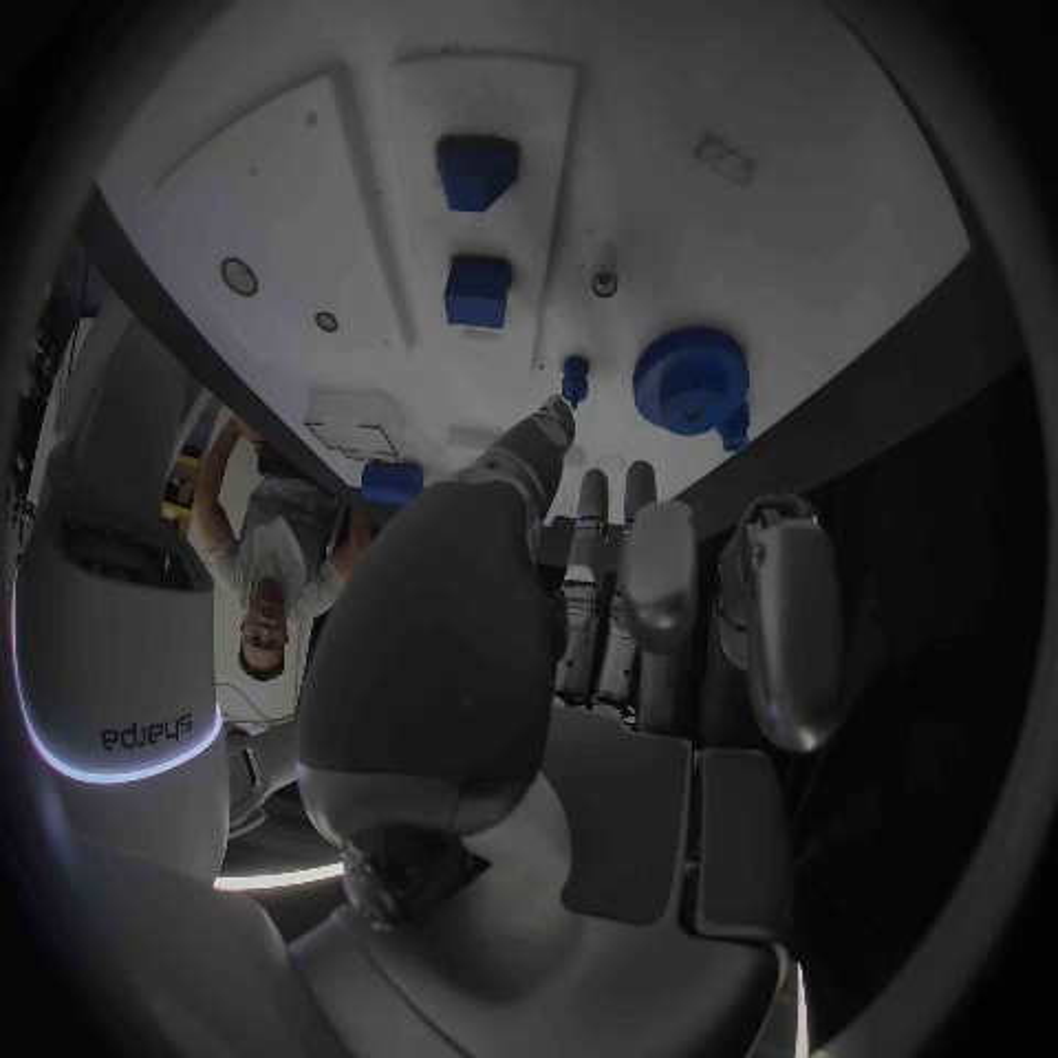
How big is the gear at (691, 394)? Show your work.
Real span: about 4.6 cm
Edge pixels: (691, 327), (691, 435)
Span in pixels = 435 - 327 = 108 px
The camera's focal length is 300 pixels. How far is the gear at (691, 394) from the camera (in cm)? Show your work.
Depth = focal length * real span / span in pixels = 300 * 4.6 / 108 = 12.8 cm
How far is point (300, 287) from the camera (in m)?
0.09
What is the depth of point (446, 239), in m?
0.08
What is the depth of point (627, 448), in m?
0.20
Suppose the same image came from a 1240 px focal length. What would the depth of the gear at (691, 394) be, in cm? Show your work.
Depth = focal length * real span / span in pixels = 1240 * 4.6 / 108 = 52.8 cm
